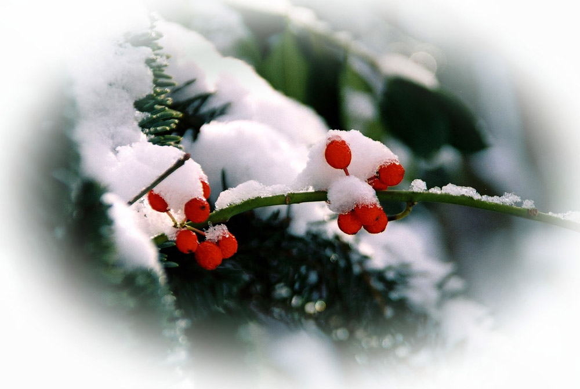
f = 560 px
**Which is nearer to the camera, would you say: the green leaf at (x=428, y=118) or the snow cap on berries at (x=357, y=164)?**
The snow cap on berries, I think.

**longest dimension the snow cap on berries at (x=357, y=164)**
I make the snow cap on berries at (x=357, y=164) about 1.2 in.

**What width must the gripper clear to close on the cluster of red berries at (x=376, y=181)?**
The cluster of red berries at (x=376, y=181): about 0.9 in.

**Can I get the width of the green leaf at (x=428, y=118)?**
roughly 1.1 in

**What depth does the camera see the cluster of red berries at (x=376, y=181) at?**
6.5 in.

